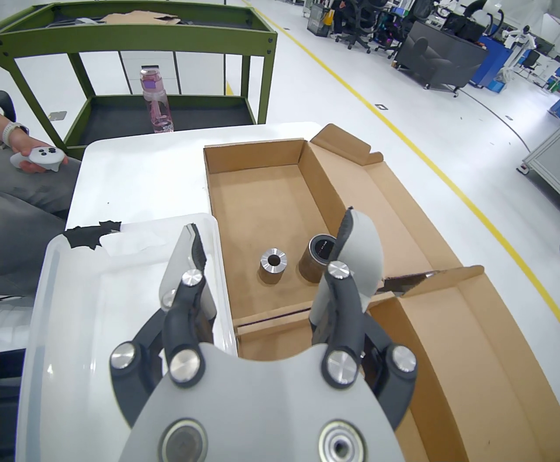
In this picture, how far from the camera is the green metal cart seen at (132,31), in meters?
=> Depth: 0.435 meters.
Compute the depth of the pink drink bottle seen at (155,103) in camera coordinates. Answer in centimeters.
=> The depth is 70.9 centimeters.
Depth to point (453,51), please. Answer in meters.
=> Estimated at 2.390 meters.
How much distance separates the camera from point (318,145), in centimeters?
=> Looks like 45.7 centimeters.
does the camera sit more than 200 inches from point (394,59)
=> No
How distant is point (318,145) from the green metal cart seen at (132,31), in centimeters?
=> Approximately 49.2 centimeters.
